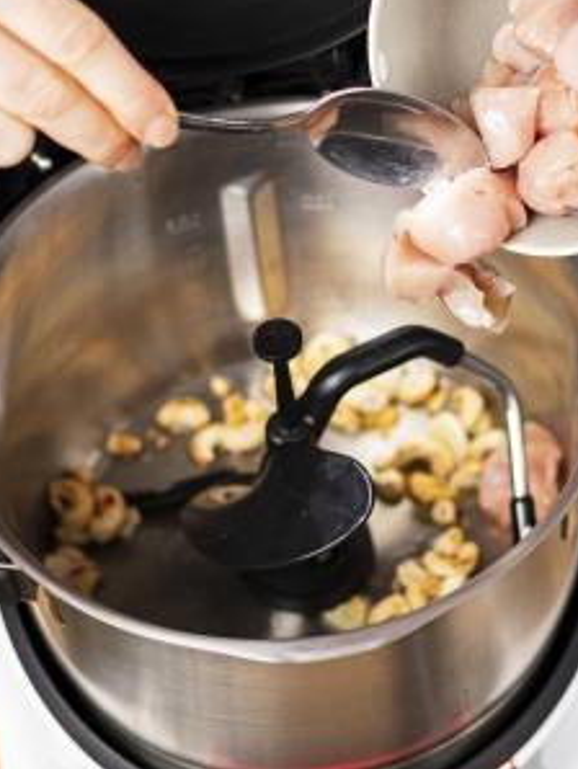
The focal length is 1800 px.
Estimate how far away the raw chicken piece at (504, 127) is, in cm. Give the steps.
Edges: (504, 86), (504, 169)
Actual size: about 3.8 cm
Size in the image = 169 - 86 = 83 px
Distance = focal length * actual size / size in the image = 1800 * 3.8 / 83 = 82.4 cm
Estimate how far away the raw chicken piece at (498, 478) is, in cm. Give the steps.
Edges: (537, 423), (537, 523)
Actual size: about 5.3 cm
Size in the image = 523 - 423 = 100 px
Distance = focal length * actual size / size in the image = 1800 * 5.3 / 100 = 95.4 cm
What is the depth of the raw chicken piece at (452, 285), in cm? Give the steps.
Edges: (389, 248), (506, 322)
Actual size: about 6.5 cm
Size in the image = sqrt((506 - 389)^2 + (322 - 248)^2) = 138 px
Distance = focal length * actual size / size in the image = 1800 * 6.5 / 138 = 84.8 cm
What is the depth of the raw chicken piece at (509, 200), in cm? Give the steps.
Edges: (495, 169), (518, 232)
Actual size: about 3.0 cm
Size in the image = sqrt((518 - 495)^2 + (232 - 169)^2) = 67 px
Distance = focal length * actual size / size in the image = 1800 * 3.0 / 67 = 80.6 cm
